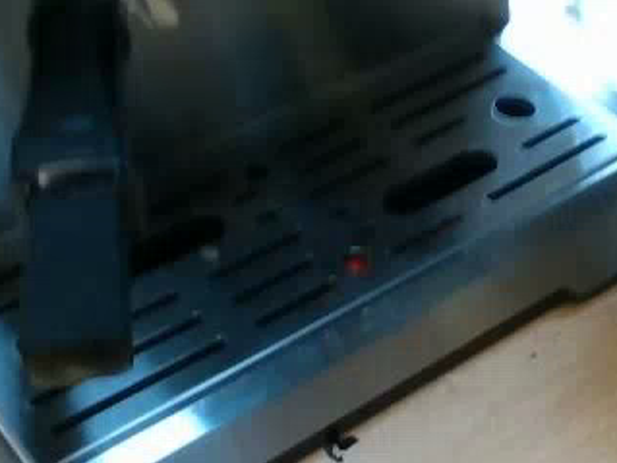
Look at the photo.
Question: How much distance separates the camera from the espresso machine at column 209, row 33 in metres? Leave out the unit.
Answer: 0.460

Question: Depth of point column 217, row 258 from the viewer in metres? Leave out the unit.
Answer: 0.447

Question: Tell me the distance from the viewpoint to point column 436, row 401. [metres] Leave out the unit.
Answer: 0.458

